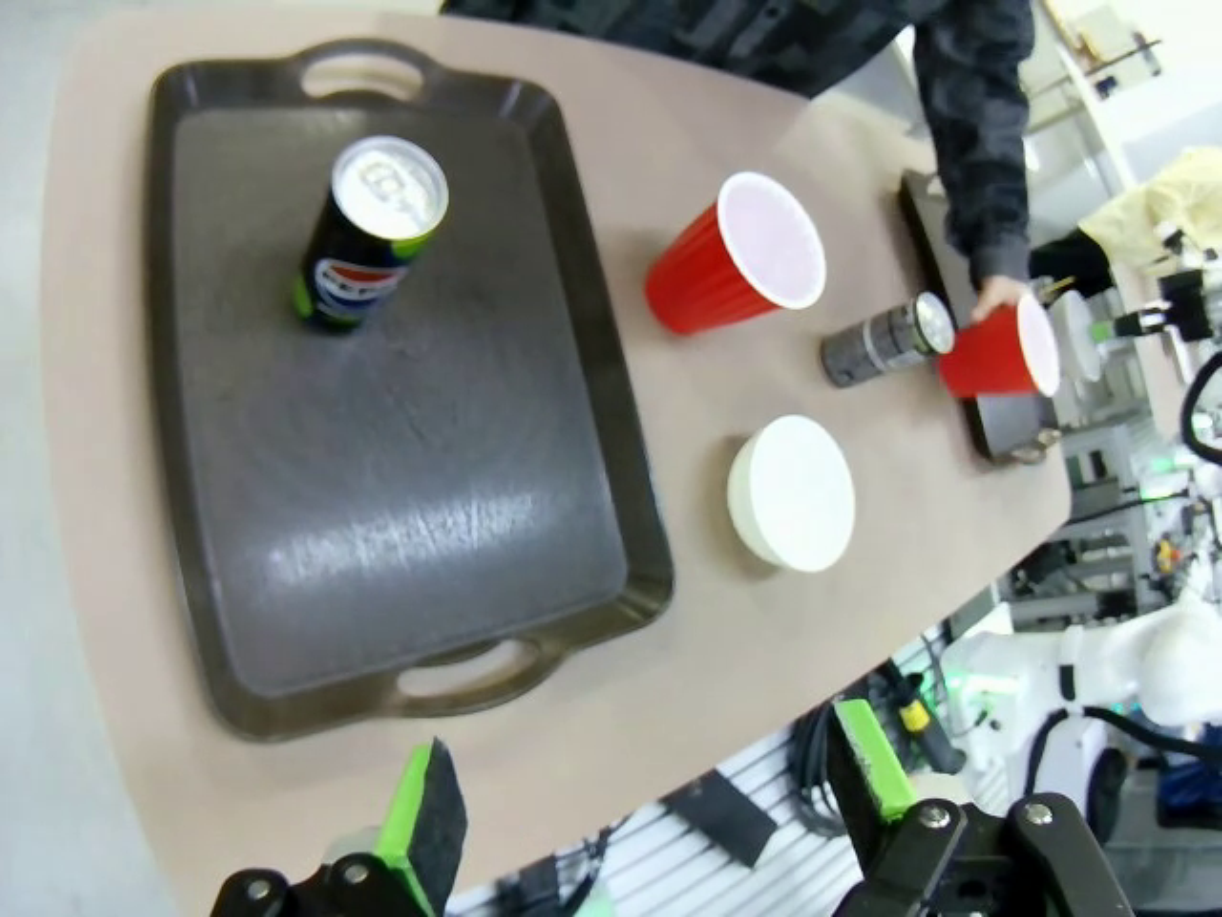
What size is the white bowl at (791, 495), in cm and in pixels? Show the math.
True size ~ 11.8 cm
Edges: (791, 415), (791, 568)
Size in the image = 568 - 415 = 153 px
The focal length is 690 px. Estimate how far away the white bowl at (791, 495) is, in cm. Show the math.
Distance = focal length * true size / size in the image = 690 * 11.8 / 153 = 53.2 cm
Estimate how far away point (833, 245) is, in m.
0.669
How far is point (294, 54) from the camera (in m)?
0.359
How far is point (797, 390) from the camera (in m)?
0.595
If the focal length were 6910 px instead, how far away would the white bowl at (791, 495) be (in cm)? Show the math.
Distance = focal length * true size / size in the image = 6910 * 11.8 / 153 = 532.9 cm
